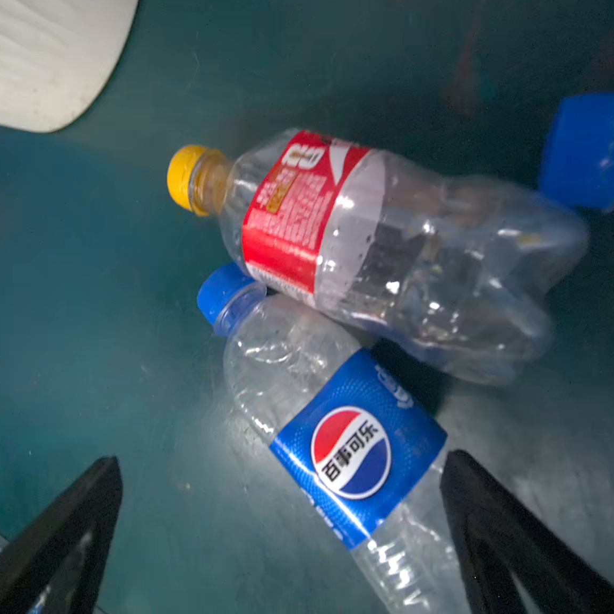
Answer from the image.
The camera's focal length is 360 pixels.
**Question:** How far ahead, along the approach direction, is the bottle near (348, 431) from the gripper fingers, in millimeters? Answer in JSON.
**Answer:** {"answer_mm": 25}

**Question:** Work out how much the end effector should move sideways and vertically to point at the yellow cap near (189, 155). Answer in millimeters. Answer in JSON. Positive means right and up.
**Answer:** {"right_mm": -36, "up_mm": 57}

**Question:** how far do the fingers have to go forward to get to the yellow cap near (189, 155)
Answer in millimeters. Answer in JSON.
**Answer:** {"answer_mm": 111}

**Question:** The bottle near (348, 431) is on the left or the right of the end effector? Answer in JSON.
**Answer:** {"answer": "right"}

